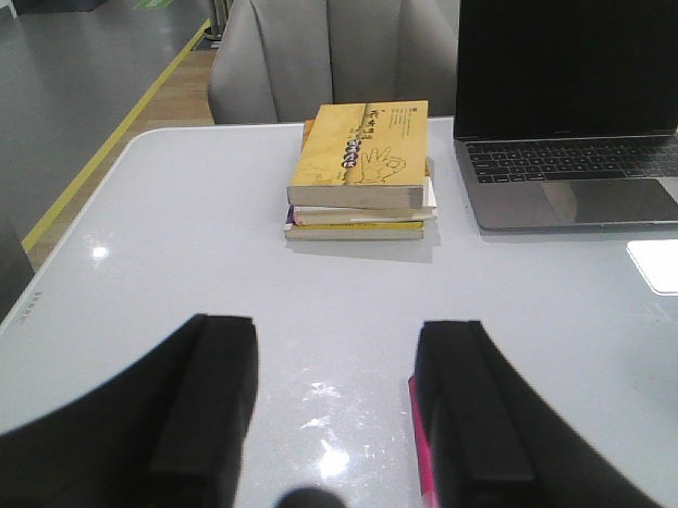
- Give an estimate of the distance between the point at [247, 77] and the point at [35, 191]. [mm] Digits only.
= 1570
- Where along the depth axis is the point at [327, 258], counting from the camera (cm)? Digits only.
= 56.6
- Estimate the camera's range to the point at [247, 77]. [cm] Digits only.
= 97.8
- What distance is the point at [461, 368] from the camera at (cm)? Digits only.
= 9.5
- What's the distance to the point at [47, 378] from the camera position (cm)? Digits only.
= 46.2
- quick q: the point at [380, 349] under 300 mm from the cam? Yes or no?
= no
